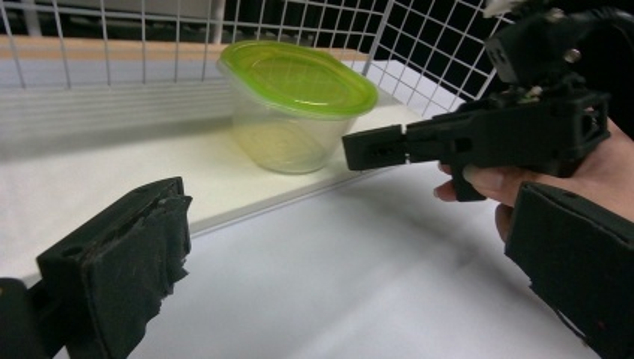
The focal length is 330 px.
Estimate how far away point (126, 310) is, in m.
0.064
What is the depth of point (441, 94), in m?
0.511
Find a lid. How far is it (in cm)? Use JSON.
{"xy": [296, 78], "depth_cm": 23.1}
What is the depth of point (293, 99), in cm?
19.2
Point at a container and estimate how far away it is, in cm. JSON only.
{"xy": [296, 139], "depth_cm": 20.9}
